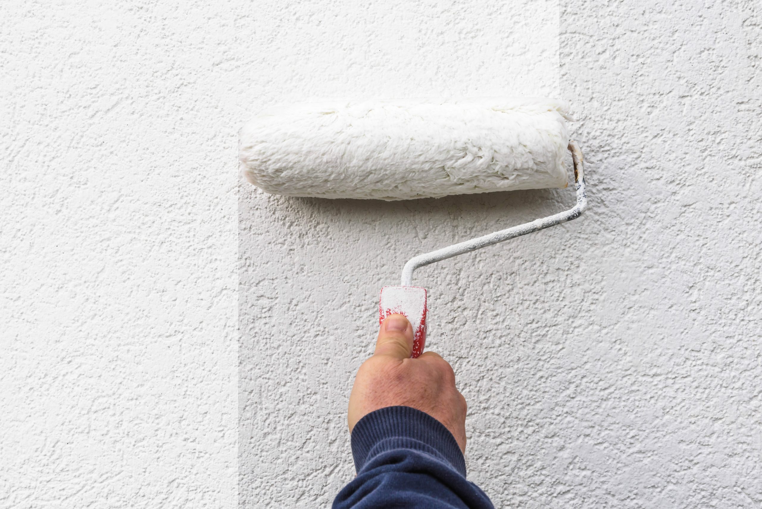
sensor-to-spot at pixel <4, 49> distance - 57.4 cm.
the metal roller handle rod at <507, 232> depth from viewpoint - 50.7 cm.
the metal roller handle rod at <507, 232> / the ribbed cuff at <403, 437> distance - 19.0 cm.
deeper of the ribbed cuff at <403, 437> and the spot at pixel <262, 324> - The spot at pixel <262, 324>.
